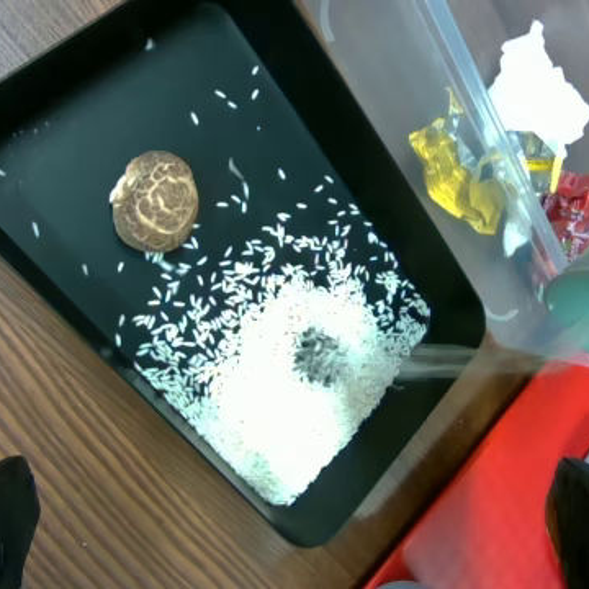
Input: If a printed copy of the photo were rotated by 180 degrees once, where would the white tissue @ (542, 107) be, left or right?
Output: left
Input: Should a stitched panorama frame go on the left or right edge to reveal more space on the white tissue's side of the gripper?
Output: right
